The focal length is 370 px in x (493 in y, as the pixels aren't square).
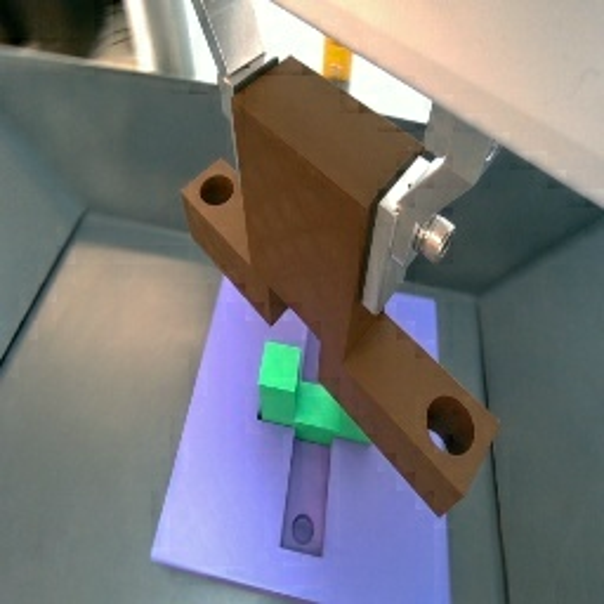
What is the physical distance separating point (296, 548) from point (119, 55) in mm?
687

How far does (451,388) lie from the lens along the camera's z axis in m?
0.16

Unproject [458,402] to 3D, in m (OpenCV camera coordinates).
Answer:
(0.069, 0.032, 0.154)

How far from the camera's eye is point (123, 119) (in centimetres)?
41.2

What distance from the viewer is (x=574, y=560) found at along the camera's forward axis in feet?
0.96

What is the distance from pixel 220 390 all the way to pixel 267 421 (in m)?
0.05

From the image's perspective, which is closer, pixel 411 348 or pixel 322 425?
pixel 411 348

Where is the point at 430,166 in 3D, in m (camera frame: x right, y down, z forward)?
(0.037, -0.028, 0.101)

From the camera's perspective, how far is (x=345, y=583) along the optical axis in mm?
277

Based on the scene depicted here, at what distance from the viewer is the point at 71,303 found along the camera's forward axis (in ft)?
1.45

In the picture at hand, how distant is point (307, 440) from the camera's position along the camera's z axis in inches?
13.52

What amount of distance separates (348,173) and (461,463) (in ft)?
0.32

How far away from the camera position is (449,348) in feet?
1.42

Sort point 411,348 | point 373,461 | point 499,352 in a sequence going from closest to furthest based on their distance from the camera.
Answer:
point 411,348 < point 373,461 < point 499,352

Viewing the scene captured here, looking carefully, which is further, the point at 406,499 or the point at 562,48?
the point at 406,499

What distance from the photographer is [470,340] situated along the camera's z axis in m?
0.44

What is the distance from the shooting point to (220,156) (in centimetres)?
42.9

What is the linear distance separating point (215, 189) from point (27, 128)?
363 mm

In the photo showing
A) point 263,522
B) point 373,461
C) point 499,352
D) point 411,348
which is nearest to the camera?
point 411,348

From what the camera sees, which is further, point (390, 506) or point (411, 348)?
point (390, 506)

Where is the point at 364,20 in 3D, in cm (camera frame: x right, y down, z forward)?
(1.4, -4.4, 7.6)

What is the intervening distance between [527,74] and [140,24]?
464mm

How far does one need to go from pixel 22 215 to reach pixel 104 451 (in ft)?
0.80
